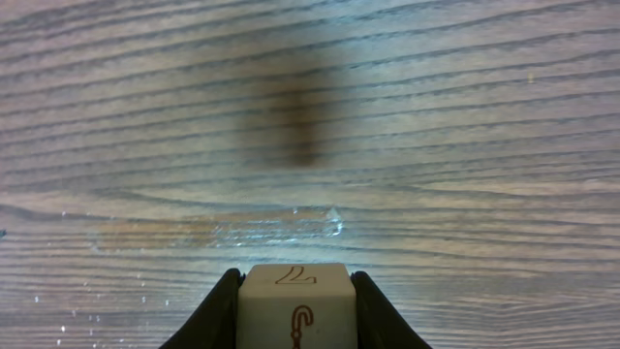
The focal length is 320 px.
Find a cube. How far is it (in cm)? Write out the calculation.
Pixel: (295, 311)
Opposite edges: (238, 306), (355, 306)
Size in the image = 355 − 238 = 117 px
Physical size ≈ 2.9 cm
Depth = focal length × physical size / size in the image = 320 × 2.9 / 117 = 7.9 cm
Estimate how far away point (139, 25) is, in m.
0.13
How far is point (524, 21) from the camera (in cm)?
13.0
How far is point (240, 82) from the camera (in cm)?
13.7
